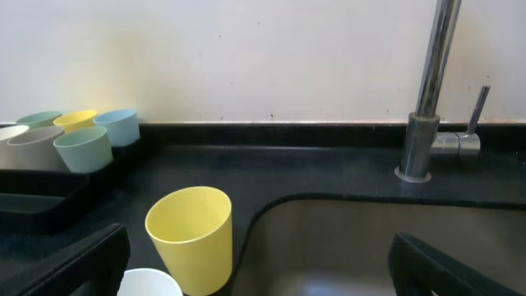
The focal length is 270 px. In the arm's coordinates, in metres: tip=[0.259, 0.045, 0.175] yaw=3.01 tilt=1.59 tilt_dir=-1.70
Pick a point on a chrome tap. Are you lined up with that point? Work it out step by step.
Chrome tap: pixel (433, 82)
Going straight down, the gripper lands: below the picture
Error right in the picture: about 0.209 m
Error up in the picture: about 0.269 m
Picture right, in the arm's axes = (cos(yaw), sin(yaw)) = (cos(3.01), sin(3.01)) = (-0.991, 0.131)
Picture up, in the arm's axes = (-sin(yaw), cos(yaw)) = (-0.131, -0.991)
Move = error right * picture right + error up * picture up = 0.209 * (-0.991, 0.131) + 0.269 * (-0.131, -0.991) = (-0.242, -0.239) m
Target = tip + move = (0.259, 0.045) + (-0.242, -0.239) = (0.017, -0.194) m
Length of the move = sqrt((-0.242)^2 + (-0.239)^2) = 0.340 m
Lined up (within 0.02 m)? 0.340 >= 0.02, so no
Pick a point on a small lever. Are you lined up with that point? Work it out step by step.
Small lever: pixel (478, 108)
Going straight down, the gripper lands: below the picture
Error right in the picture: about 0.264 m
Error up in the picture: about 0.256 m
Picture right, in the arm's axes = (cos(yaw), sin(yaw)) = (cos(3.01), sin(3.01)) = (-0.991, 0.131)
Picture up, in the arm's axes = (-sin(yaw), cos(yaw)) = (-0.131, -0.991)
Move = error right * picture right + error up * picture up = 0.264 * (-0.991, 0.131) + 0.256 * (-0.131, -0.991) = (-0.295, -0.219) m
Target = tip + move = (0.259, 0.045) + (-0.295, -0.219) = (-0.036, -0.174) m
Length of the move = sqrt((-0.295)^2 + (-0.219)^2) = 0.367 m
Lined up (within 0.02 m)? 0.367 >= 0.02, so no
